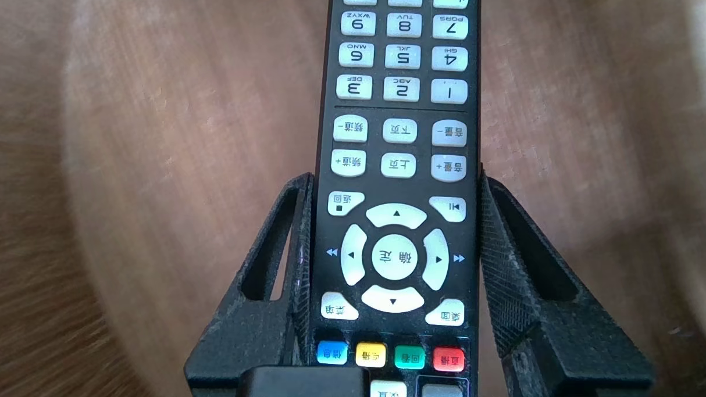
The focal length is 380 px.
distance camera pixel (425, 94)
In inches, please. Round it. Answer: 5 inches
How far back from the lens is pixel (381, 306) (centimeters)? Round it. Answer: 11 centimeters
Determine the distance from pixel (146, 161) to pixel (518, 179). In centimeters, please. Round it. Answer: 15 centimeters
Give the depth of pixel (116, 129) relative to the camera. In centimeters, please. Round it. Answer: 16 centimeters
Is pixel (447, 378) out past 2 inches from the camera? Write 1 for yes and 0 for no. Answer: 1
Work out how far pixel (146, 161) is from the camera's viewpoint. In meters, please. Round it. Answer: 0.16 meters
